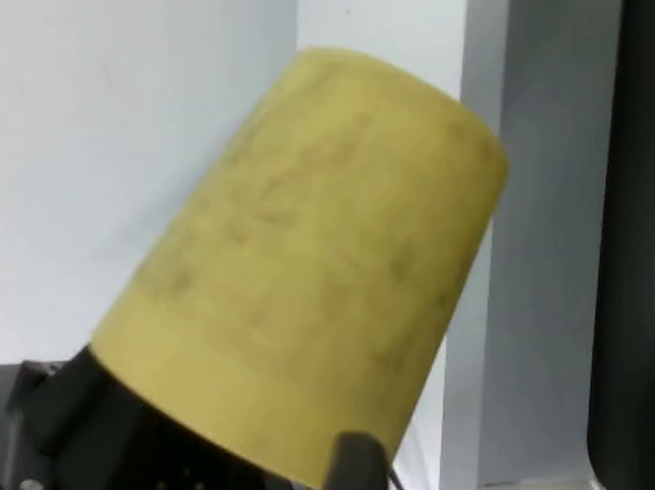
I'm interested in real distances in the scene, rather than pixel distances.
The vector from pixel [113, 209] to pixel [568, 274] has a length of 60.1 cm.
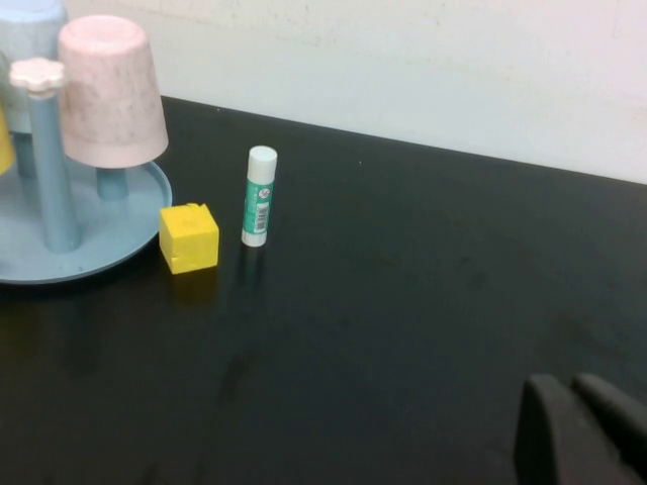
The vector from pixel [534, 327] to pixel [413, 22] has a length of 27.5 cm.
